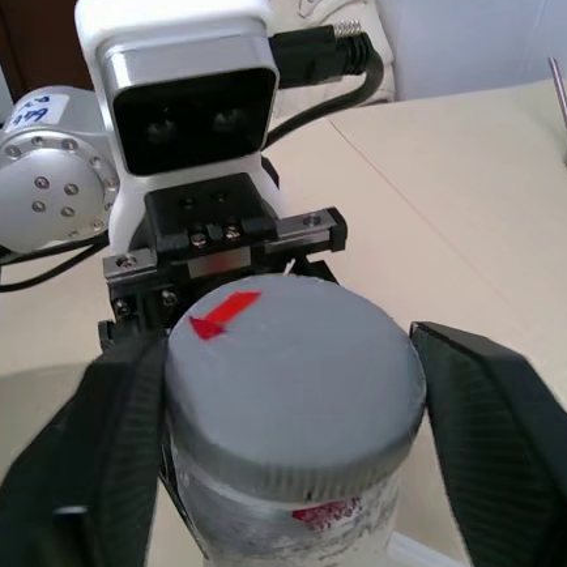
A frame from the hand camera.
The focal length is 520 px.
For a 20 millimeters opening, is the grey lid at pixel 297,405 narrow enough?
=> No
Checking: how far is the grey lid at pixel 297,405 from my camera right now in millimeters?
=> 88 millimeters
